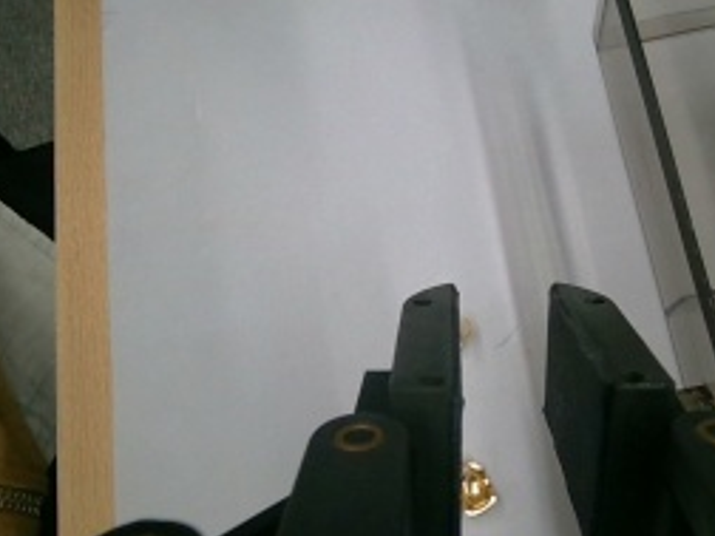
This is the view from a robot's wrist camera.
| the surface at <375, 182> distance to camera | 19cm |
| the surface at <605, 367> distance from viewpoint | 7cm |
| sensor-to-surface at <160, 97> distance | 21cm |
